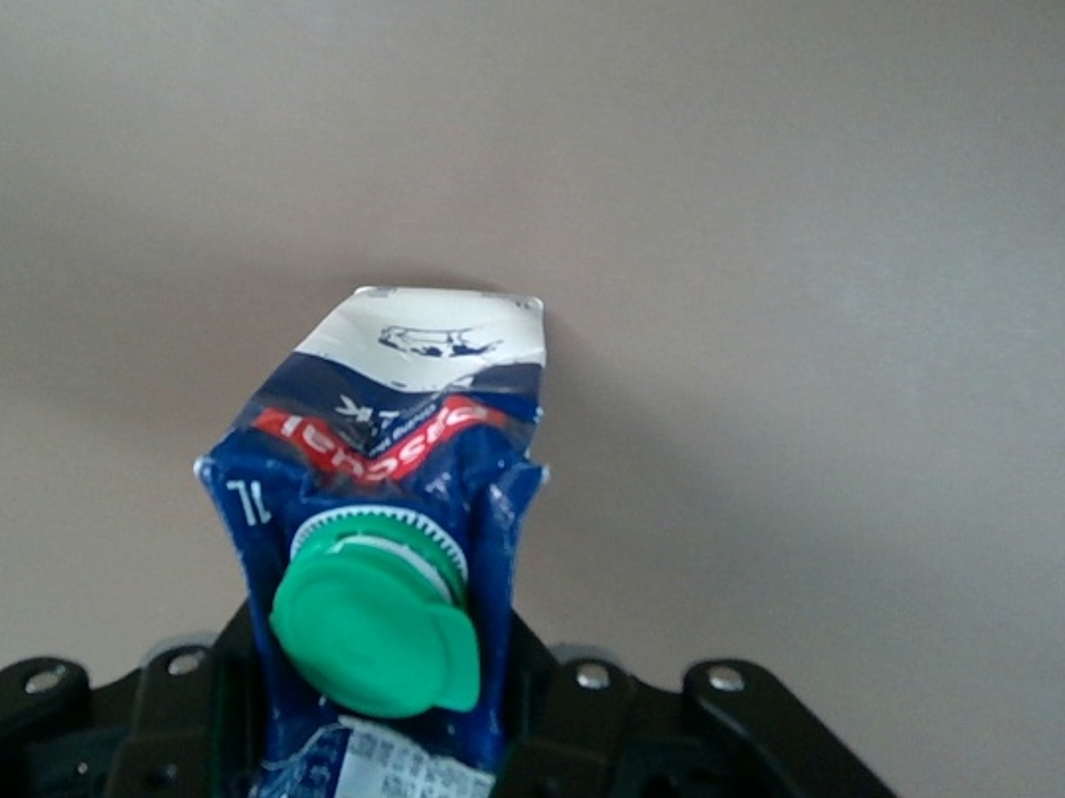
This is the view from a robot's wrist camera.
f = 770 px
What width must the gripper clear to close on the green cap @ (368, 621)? 3.4 cm
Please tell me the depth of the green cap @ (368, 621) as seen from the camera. 12.5 cm.
